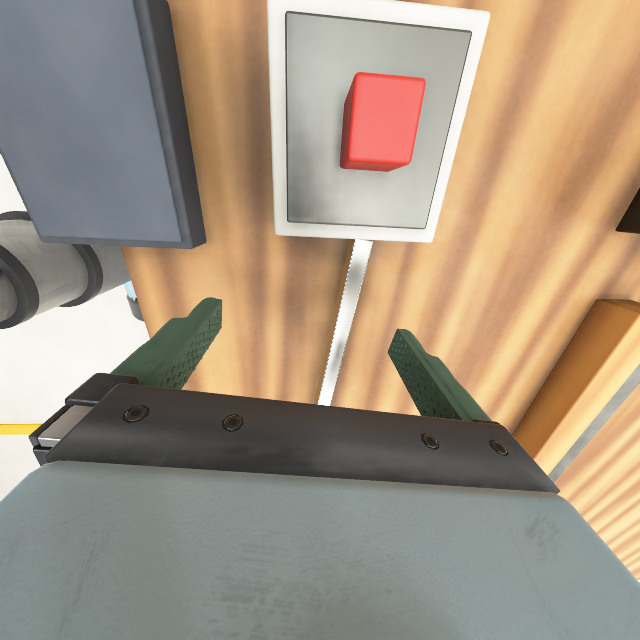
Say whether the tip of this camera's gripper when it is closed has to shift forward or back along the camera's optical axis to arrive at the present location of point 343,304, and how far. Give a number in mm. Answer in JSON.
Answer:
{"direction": "forward", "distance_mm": 48}

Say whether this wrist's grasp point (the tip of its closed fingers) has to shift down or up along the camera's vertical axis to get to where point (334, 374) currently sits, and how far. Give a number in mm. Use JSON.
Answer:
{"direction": "down", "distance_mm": 49}

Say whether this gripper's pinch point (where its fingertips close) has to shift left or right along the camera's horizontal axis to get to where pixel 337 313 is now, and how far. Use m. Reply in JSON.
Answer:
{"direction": "right", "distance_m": 0.021}

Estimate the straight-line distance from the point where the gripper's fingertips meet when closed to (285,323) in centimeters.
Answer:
7.9

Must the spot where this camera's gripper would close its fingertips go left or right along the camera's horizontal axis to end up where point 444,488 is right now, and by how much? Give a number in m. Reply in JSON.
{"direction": "right", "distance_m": 0.033}

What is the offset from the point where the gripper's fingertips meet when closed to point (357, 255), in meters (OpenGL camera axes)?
(0.035, 0.055, -0.030)

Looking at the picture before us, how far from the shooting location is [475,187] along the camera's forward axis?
0.594 feet

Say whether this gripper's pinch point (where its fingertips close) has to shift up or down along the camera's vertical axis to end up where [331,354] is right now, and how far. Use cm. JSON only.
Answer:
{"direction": "down", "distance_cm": 2.8}

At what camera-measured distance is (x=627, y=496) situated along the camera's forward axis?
0.410m

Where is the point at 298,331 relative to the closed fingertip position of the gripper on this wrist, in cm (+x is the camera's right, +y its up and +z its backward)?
(-1.6, -0.6, -7.9)

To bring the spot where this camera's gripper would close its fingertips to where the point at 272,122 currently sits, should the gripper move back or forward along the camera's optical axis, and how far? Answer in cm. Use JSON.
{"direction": "back", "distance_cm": 3.4}

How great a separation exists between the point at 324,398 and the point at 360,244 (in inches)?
6.26

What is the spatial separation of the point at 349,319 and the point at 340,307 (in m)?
0.014

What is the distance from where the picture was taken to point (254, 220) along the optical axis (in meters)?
0.185

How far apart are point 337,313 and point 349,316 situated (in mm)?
11

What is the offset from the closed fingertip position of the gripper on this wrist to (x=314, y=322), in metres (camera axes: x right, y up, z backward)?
(0.000, 0.003, -0.075)

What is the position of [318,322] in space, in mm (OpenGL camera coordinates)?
(-1, -2, -228)

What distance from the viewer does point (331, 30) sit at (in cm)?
10.3

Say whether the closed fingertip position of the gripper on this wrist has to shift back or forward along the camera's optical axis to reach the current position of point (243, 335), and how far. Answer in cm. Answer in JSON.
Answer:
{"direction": "forward", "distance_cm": 7.8}

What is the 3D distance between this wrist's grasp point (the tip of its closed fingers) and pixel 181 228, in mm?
111
